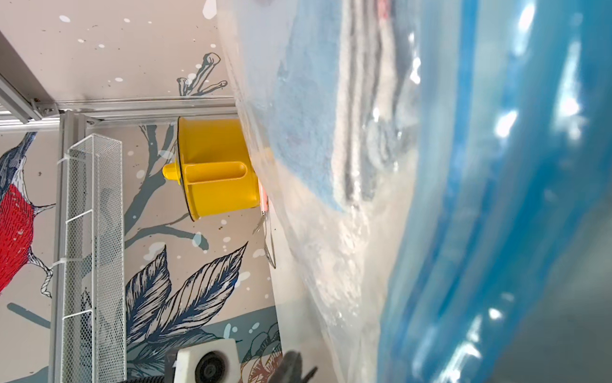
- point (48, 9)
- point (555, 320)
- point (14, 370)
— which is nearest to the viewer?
point (555, 320)

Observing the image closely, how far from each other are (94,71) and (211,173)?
15.16 inches

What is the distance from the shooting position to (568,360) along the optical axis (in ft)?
0.186

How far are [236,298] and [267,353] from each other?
0.418ft

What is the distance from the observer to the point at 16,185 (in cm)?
74.2

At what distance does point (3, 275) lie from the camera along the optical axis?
2.282 feet

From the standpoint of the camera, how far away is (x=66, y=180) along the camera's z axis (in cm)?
69.6

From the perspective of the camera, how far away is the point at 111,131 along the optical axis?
2.633 ft

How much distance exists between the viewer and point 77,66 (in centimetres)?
69.2

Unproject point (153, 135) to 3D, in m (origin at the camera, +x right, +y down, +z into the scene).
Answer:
(-0.344, -0.122, 0.813)

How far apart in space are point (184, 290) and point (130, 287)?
0.099m

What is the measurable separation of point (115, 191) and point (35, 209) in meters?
0.169

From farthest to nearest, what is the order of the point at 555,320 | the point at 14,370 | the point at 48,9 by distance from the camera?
the point at 14,370, the point at 48,9, the point at 555,320

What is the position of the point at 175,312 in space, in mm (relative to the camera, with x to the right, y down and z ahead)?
(-259, 230, 712)

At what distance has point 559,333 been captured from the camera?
0.058 m

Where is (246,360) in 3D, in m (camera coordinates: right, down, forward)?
(-0.117, 0.327, 0.700)

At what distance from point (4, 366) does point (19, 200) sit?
281mm

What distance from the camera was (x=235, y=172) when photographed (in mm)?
525

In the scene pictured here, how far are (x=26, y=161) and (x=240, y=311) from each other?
52.2 cm

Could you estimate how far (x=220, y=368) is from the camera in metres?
0.231

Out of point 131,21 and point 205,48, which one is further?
point 205,48

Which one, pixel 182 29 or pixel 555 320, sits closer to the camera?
pixel 555 320
